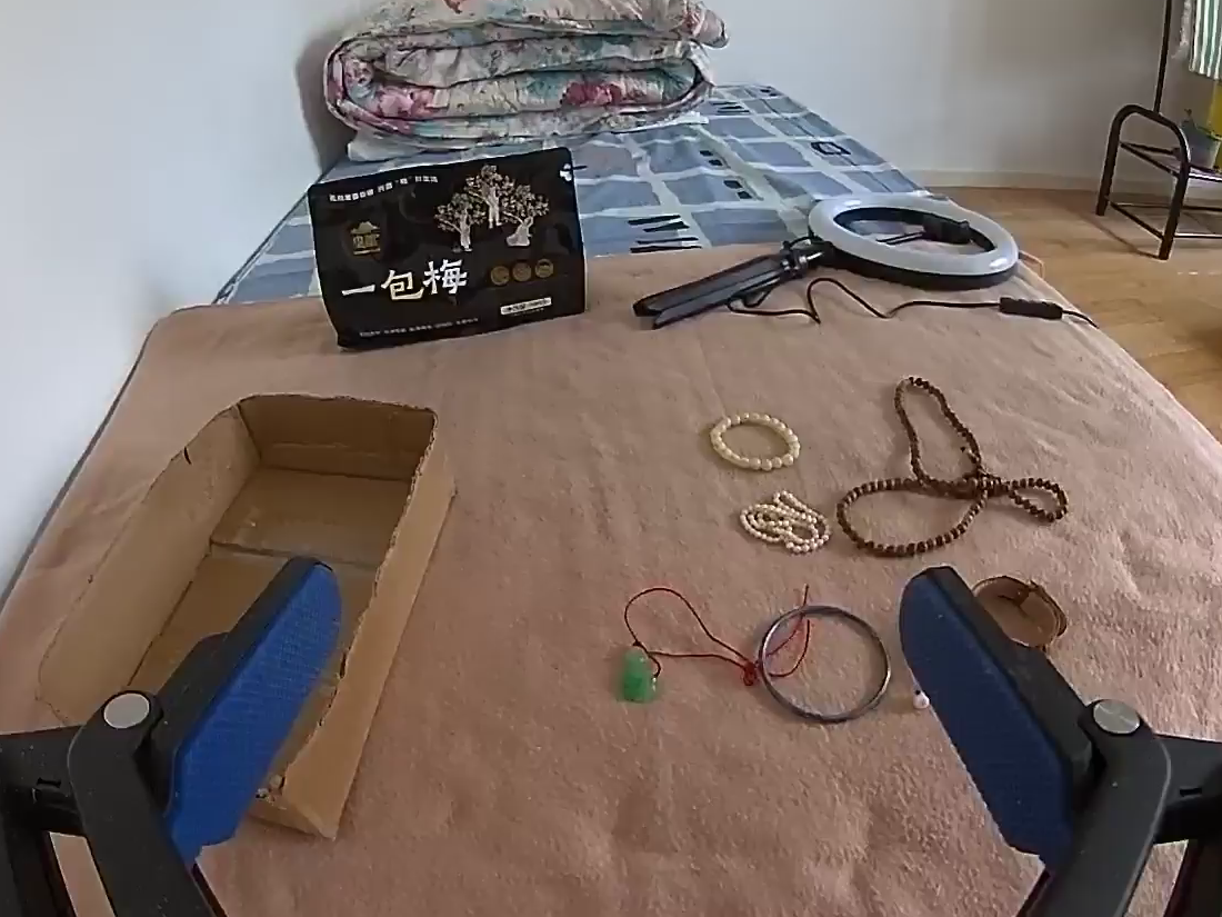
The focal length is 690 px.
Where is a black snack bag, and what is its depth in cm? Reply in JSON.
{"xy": [451, 251], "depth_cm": 58.1}
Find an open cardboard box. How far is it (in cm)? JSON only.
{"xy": [257, 551], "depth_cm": 38.6}
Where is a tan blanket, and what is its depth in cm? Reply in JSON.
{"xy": [612, 840], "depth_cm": 24.8}
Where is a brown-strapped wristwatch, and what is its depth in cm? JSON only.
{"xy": [1023, 609], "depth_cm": 32.5}
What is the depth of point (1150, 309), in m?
1.230
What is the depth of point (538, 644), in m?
0.339
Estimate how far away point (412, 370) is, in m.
0.563
